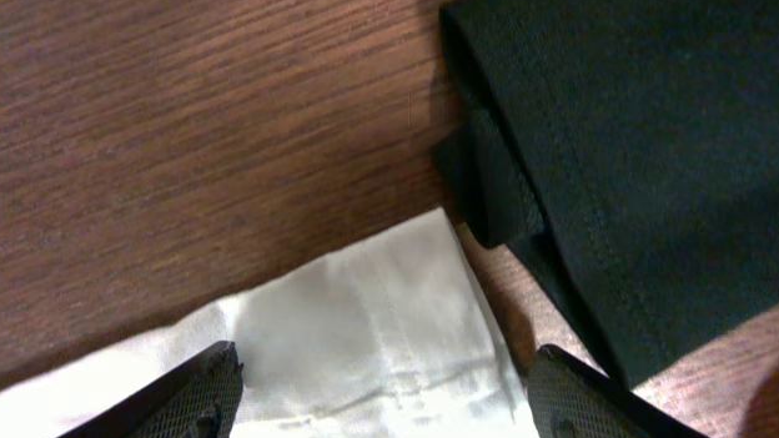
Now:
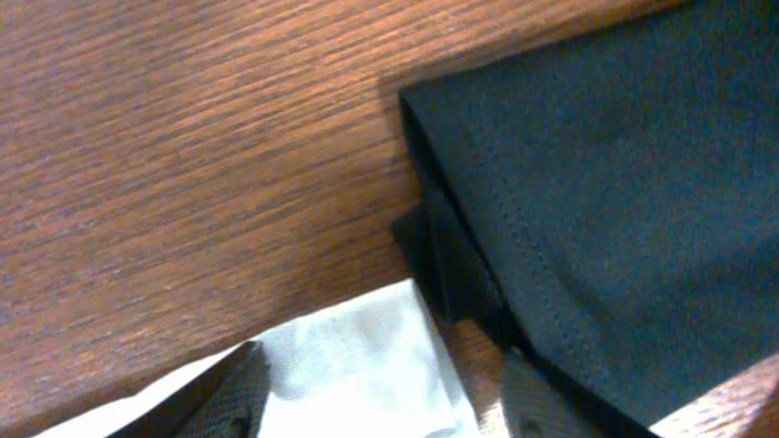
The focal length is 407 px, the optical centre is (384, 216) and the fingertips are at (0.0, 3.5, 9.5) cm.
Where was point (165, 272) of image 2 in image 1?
[196, 199]
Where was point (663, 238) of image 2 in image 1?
[716, 161]
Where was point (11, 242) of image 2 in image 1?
[39, 168]
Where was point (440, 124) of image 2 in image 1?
[486, 37]
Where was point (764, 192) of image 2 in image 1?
out of view
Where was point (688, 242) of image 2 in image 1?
[741, 166]
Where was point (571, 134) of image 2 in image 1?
[625, 46]
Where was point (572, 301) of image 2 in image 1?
[613, 226]
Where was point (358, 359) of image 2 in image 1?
[392, 294]
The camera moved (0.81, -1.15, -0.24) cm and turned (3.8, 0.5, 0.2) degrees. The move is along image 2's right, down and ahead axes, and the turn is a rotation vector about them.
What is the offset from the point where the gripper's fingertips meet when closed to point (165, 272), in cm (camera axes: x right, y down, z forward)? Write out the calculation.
Same point in image 1: (196, 199)
Lens distortion: small
With the camera's turn undone = (196, 199) rotated by (-3.8, -0.5, -0.2) degrees = (192, 227)
Shift in y = 227 - 272 = -45 px
Pixels from centre = 227 - 216 = 11 px
Depth = (focal length · move down - pixels from centre · move ahead) / shift = (407 · (-1.15) - 11 · (-0.24)) / (-45) = (-468.05 - (-2.64)) / (-45) = -465.41 / (-45) = 10.3 cm
Right of the camera = (x - centre x) · depth / focal length = (165 - 384) · 10.3 / 407 = -5.5 cm
Down from the camera = (y - centre y) · depth / focal length = (272 - 216) · 10.3 / 407 = 1.4 cm
From the fingertips = (right, down, depth) - fingertips = (-5.5, 1.4, 10.3) - (0.0, 3.5, 9.5) = (-5.5, -2.1, 0.8) cm
Would closing now pinch that exact spot? no
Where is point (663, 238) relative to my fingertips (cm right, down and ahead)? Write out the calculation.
Same point in image 1: (716, 161)
Lens distortion: small
With the camera's turn undone = (716, 161) rotated by (-3.8, -0.5, -0.2) degrees = (708, 187)
Shift in y = 187 - 238 = -51 px
Pixels from centre = 187 - 216 = -29 px
Depth = (focal length · move down - pixels from centre · move ahead) / shift = (407 · (-1.15) - (-29) · (-0.24)) / (-51) = (-468.05 - 6.96) / (-51) = -475.01 / (-51) = 9.3 cm
Right of the camera = (x - centre x) · depth / focal length = (663 - 384) · 9.3 / 407 = 6.4 cm
Down from the camera = (y - centre y) · depth / focal length = (238 - 216) · 9.3 / 407 = 0.5 cm
From the fingertips = (right, down, depth) - fingertips = (6.4, 0.5, 9.3) - (0.0, 3.5, 9.5) = (6.4, -3.0, -0.2) cm
Would closing now pinch that exact spot? no
